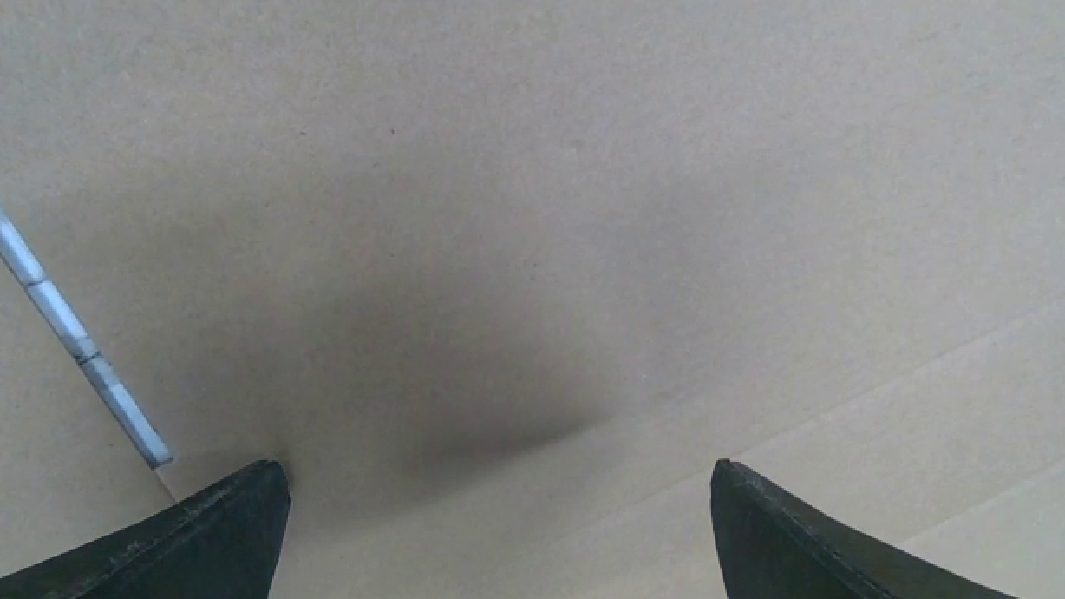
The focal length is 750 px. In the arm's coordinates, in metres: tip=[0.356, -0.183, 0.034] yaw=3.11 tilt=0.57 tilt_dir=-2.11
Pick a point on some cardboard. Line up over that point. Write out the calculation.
Cardboard: pixel (507, 235)
Going straight down, the gripper lands at: (475, 440)
Gap right in the picture ≈ 0.008 m
Gap up in the picture ≈ 0.045 m
Picture right, in the arm's axes = (cos(yaw), sin(yaw)) = (cos(3.11), sin(3.11)) = (-1.000, 0.032)
Picture up, in the arm's axes = (-sin(yaw), cos(yaw)) = (-0.032, -1.000)
Move = gap right · picture right + gap up · picture up = 0.008 · (-1.000, 0.032) + 0.045 · (-0.032, -1.000) = (-0.009, -0.045) m
Goal = tip + move = (0.356, -0.183) + (-0.009, -0.045) = (0.347, -0.228) m
Length of the move = √((-0.009)² + (-0.045)²) = 0.046 m
Lined up before the move (within 0.02 m)? 0.046 ≥ 0.02, so no
